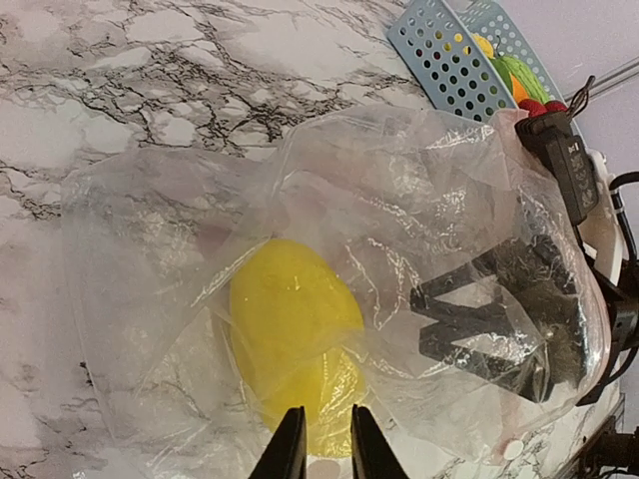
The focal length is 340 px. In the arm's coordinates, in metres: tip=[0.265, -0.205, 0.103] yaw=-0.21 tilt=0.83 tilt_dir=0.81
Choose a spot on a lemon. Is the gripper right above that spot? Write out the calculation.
Lemon: at (294, 309)
Spot straight below the gripper: (270, 395)
Error right in the picture: about 0.008 m
Error up in the picture: about 0.039 m
Picture right, in the arm's axes = (cos(yaw), sin(yaw)) = (cos(-0.21), sin(-0.21)) = (0.978, -0.208)
Picture up, in the arm's axes = (-sin(yaw), cos(yaw)) = (0.208, 0.978)
Move = error right * picture right + error up * picture up = 0.008 * (0.978, -0.208) + 0.039 * (0.208, 0.978) = (0.016, 0.036) m
Goal = tip + move = (0.265, -0.205) + (0.016, 0.036) = (0.281, -0.169) m
Length of the move = sqrt(0.016^2 + 0.036^2) = 0.039 m
Lined up (within 0.02 m)? 0.039 >= 0.02, so no
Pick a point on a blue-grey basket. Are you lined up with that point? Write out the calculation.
Blue-grey basket: at (460, 80)
Spot straight below the gripper: (270, 395)
Error right in the picture: about 0.173 m
Error up in the picture: about 0.249 m
Picture right, in the arm's axes = (cos(yaw), sin(yaw)) = (cos(-0.21), sin(-0.21)) = (0.978, -0.208)
Picture up, in the arm's axes = (-sin(yaw), cos(yaw)) = (0.208, 0.978)
Move = error right * picture right + error up * picture up = 0.173 * (0.978, -0.208) + 0.249 * (0.208, 0.978) = (0.221, 0.208) m
Goal = tip + move = (0.265, -0.205) + (0.221, 0.208) = (0.486, 0.003) m
Length of the move = sqrt(0.221^2 + 0.208^2) = 0.303 m
Lined up (within 0.02 m)? 0.303 >= 0.02, so no
